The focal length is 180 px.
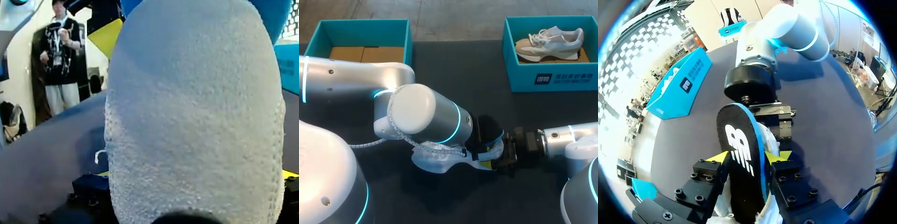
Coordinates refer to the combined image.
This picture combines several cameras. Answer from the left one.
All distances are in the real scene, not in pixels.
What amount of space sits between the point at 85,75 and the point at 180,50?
10.958 feet

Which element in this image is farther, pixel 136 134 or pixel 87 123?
pixel 87 123

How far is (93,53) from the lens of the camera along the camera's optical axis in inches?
141.11

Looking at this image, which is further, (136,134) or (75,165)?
(75,165)

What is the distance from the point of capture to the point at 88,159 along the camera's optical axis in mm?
203

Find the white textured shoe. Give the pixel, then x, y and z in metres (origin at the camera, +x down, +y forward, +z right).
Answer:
[196, 107], at (-0.001, 0.046, 0.013)

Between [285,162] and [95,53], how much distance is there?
400.1cm

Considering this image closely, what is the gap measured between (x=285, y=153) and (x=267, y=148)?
0.513 feet

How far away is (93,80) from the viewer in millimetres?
3375

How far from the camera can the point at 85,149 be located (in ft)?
0.76

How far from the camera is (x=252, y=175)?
4.2 cm

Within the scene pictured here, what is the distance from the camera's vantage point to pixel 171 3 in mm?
51

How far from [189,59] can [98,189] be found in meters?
0.07

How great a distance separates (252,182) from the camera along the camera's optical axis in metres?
0.04

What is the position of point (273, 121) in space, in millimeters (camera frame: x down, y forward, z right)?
(4, 44, 38)

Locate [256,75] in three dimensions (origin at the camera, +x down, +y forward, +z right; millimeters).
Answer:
(-11, 44, 32)

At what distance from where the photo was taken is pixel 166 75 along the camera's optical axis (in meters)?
0.05
